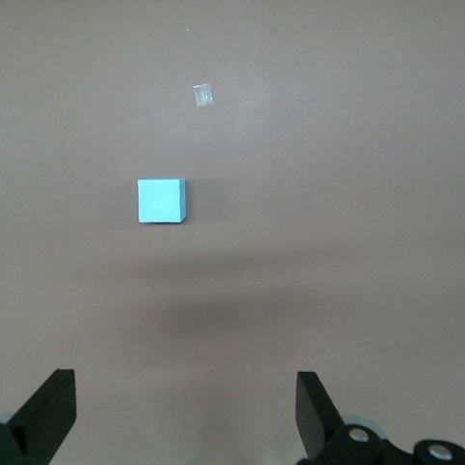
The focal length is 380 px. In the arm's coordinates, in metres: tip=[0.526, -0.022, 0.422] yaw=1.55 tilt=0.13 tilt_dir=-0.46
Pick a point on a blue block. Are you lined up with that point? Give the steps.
Blue block: pixel (162, 196)
Where the gripper would land: (219, 220)
Offset right in the picture ≈ -0.081 m
Offset up in the picture ≈ 0.043 m
Picture right, in the arm's axes = (cos(yaw), sin(yaw)) = (cos(1.55), sin(1.55)) = (0.021, 1.000)
Picture up, in the arm's axes = (-sin(yaw), cos(yaw)) = (-1.000, 0.021)
Move = offset right × picture right + offset up × picture up = -0.081 × (0.021, 1.000) + 0.043 × (-1.000, 0.021) = (-0.045, -0.080) m
Target = tip + move = (0.526, -0.022) + (-0.045, -0.080) = (0.481, -0.102) m
Length of the move = √((-0.045)² + (-0.080)²) = 0.092 m
Lined up (within 0.02 m)? 0.092 ≥ 0.02, so no
